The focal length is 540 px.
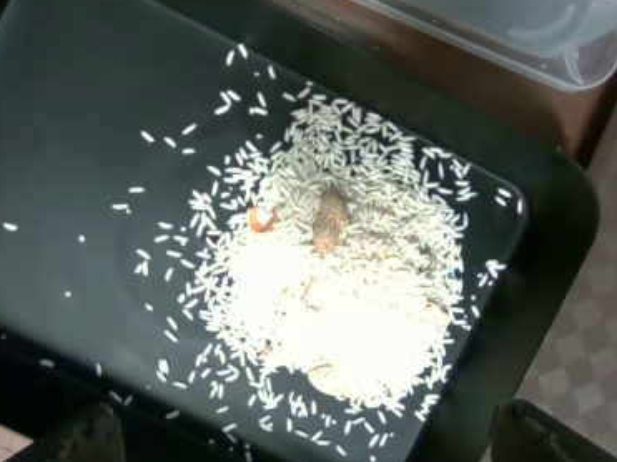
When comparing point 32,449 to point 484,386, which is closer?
point 32,449

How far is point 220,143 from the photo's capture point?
237 mm

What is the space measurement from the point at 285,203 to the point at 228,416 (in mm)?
99

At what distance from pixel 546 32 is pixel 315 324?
0.162 meters

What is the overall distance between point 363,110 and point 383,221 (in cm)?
5.0

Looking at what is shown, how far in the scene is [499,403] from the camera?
216 millimetres

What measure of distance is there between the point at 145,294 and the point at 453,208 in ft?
0.466

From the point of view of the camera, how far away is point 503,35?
0.237 meters

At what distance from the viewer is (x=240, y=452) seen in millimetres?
242

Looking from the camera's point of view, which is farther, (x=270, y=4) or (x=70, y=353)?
(x=70, y=353)

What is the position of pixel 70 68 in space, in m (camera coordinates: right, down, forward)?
(-0.103, -0.070, 0.234)

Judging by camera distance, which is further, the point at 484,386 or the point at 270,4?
the point at 484,386

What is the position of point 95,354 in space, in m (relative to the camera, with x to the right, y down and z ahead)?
(-0.095, 0.055, 0.238)

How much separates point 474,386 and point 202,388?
0.120 metres

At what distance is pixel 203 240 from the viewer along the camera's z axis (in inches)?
9.36

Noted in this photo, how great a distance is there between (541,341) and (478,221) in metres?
0.059

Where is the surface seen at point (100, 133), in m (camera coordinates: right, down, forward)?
(-0.091, -0.042, 0.235)

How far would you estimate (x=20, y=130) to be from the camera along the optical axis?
0.767 feet

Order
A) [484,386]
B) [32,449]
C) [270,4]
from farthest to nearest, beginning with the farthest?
[484,386] > [270,4] > [32,449]

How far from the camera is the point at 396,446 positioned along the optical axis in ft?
0.803

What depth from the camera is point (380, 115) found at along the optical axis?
0.240 meters

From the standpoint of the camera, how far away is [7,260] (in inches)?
9.26

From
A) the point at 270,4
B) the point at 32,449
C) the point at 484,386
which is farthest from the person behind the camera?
the point at 484,386
